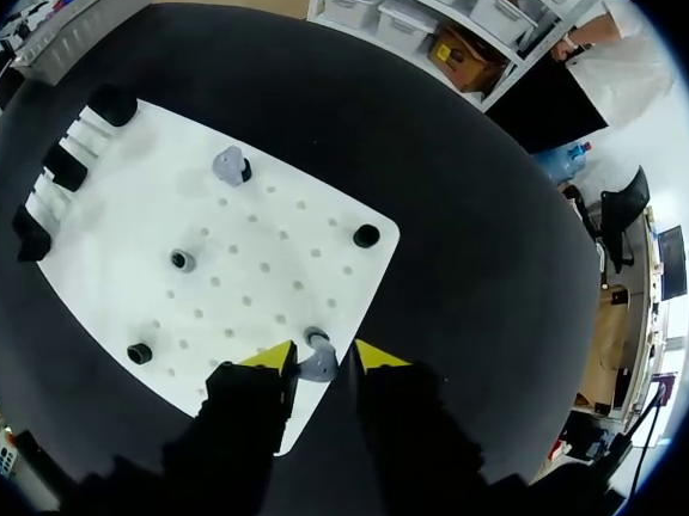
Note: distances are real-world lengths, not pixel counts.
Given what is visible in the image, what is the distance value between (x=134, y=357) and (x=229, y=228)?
0.303 feet

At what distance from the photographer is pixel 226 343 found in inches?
4.57

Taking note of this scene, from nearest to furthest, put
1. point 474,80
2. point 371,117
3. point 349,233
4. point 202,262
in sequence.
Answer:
point 202,262, point 349,233, point 371,117, point 474,80

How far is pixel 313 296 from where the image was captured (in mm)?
131

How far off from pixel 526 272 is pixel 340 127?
19.5 centimetres

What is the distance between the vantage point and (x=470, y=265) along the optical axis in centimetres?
16.5

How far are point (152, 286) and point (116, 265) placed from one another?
3.1 centimetres

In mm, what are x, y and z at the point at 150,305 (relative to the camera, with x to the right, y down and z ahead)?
(-107, 27, 108)

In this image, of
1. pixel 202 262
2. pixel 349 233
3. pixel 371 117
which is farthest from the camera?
pixel 371 117

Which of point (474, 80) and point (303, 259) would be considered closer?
point (303, 259)

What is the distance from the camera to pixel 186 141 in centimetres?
12.6

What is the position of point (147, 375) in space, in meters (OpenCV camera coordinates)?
(-0.111, 0.069, 0.100)

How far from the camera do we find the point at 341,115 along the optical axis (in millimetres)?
161

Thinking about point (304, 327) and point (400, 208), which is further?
point (400, 208)

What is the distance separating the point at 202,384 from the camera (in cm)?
10.9

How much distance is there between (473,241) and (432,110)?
0.389 ft

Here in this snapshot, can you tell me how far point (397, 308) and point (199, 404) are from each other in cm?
12.9

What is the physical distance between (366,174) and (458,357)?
0.452ft

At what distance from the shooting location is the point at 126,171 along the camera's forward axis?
0.11 m

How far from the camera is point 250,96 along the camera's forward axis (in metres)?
0.15

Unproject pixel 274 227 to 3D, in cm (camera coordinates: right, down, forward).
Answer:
(-3.7, -1.6, 13.2)

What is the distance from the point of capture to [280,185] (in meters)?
0.14
